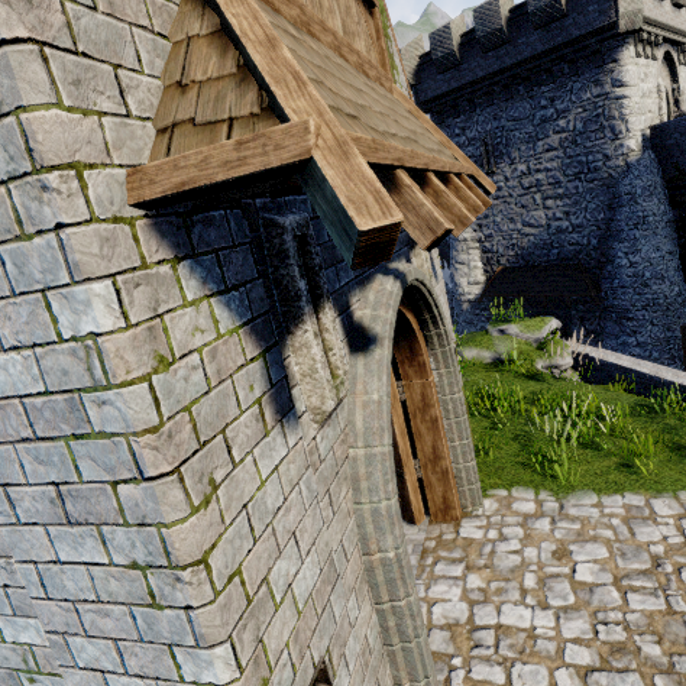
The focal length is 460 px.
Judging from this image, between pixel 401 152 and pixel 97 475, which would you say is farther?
pixel 401 152

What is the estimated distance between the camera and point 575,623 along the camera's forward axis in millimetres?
4954

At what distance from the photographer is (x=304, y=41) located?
303 cm

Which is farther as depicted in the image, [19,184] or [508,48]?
[508,48]

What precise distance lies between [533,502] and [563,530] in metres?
0.66

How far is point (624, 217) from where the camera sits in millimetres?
17528

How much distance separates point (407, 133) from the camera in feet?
12.1

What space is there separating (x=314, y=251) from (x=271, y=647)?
206cm

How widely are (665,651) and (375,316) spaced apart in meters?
4.24

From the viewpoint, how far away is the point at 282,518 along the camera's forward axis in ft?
8.08

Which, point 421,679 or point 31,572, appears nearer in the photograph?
point 31,572

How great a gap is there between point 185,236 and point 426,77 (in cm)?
2427

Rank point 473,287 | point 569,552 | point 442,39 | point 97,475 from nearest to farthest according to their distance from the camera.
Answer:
point 97,475
point 569,552
point 442,39
point 473,287

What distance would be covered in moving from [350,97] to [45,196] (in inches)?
74.8

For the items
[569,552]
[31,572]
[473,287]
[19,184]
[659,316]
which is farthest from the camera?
[473,287]

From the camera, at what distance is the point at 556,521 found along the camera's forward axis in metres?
6.31

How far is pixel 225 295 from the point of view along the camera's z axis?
219cm

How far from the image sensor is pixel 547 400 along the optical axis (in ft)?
31.4

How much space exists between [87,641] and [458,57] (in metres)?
23.7

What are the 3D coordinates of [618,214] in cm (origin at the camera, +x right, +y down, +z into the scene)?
(1140, -530, 1773)

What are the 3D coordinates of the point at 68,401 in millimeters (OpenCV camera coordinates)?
(-991, 201, 1822)

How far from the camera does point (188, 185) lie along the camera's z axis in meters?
1.61

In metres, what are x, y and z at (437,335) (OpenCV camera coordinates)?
(1.29, -0.13, 6.12)
